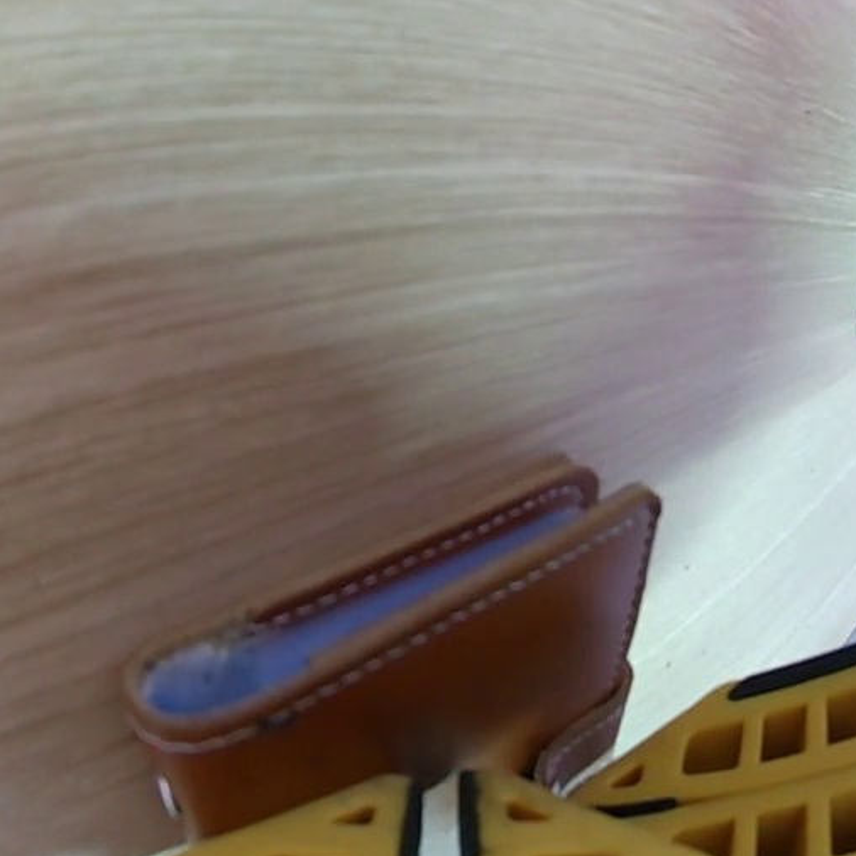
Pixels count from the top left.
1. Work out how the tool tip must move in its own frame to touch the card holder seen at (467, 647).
right 0.3 cm, up 2.4 cm, forward 0.6 cm
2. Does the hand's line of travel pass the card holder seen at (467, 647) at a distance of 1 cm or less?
no
